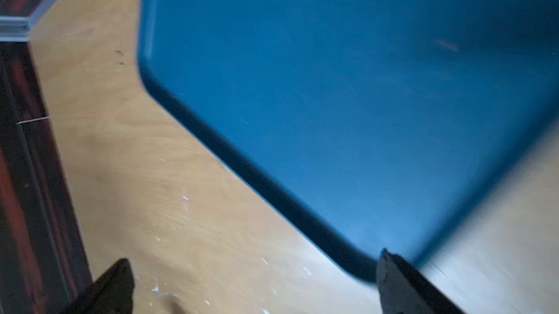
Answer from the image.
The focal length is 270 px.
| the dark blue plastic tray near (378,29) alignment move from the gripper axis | right: 6.9 cm, up: 6.2 cm |
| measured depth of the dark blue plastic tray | 15.2 cm |
